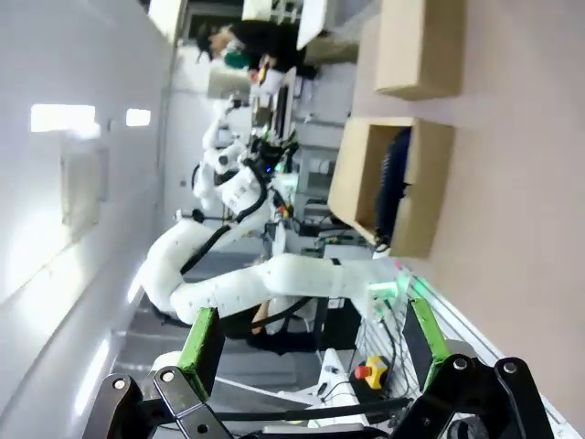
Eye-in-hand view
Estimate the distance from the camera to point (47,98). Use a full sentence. The scene depth at point (47,98) is 1.75 m.
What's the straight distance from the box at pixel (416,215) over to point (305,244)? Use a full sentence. The box at pixel (416,215) and point (305,244) sit about 2.16 m from each other.
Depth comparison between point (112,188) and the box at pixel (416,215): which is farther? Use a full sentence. Of point (112,188) and the box at pixel (416,215), the more distant from the viewpoint is point (112,188).
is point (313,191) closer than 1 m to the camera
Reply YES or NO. NO
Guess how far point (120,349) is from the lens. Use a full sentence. The distance between the camera and point (120,349) comes out to 3.36 m.
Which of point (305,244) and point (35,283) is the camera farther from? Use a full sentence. Between point (305,244) and point (35,283), the greater distance from the camera belongs to point (305,244).
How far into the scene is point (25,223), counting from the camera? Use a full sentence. Point (25,223) appears at a camera distance of 1.68 m.
